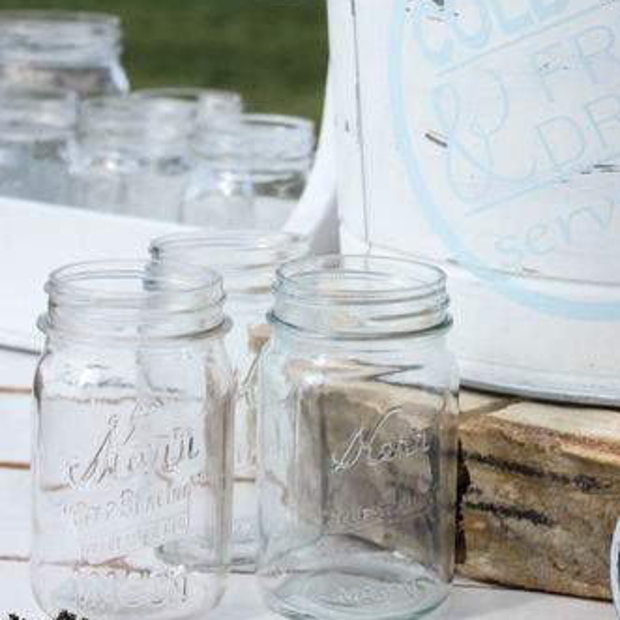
1. How far is the clear glass jar at column 358, row 441 to the jar rim at column 133, row 296?
[A] 103 millimeters
[B] 166 millimeters
A
2. Depth of the clear glass jar at column 358, row 441 from the viewer?
[A] 1018 millimeters
[B] 492 millimeters
A
3. Let me know the depth of the jar rim at column 133, row 296.
[A] 982 millimeters
[B] 468 millimeters
A
4. Can you tell how far the point at column 394, row 349 is from the camera?
[A] 467 millimeters
[B] 101 millimeters
[C] 1003 millimeters
[D] 218 millimeters
C
